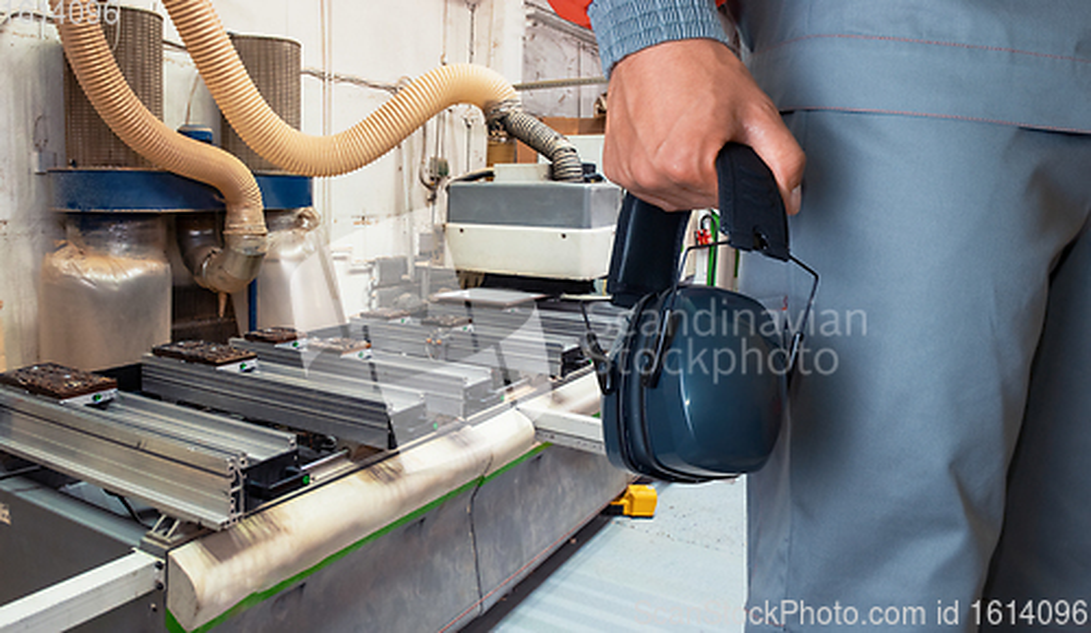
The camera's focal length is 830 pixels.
Q: Sanity check: how long is the ear protection headphone at <694, 341> really?
1. 18.0cm
2. 8.6cm
3. 4.1cm
A: 1.
Q: Depth of the ear protection headphone at <694, 341> from the viewer?
1. 86.6cm
2. 22.3cm
3. 43.9cm
A: 3.
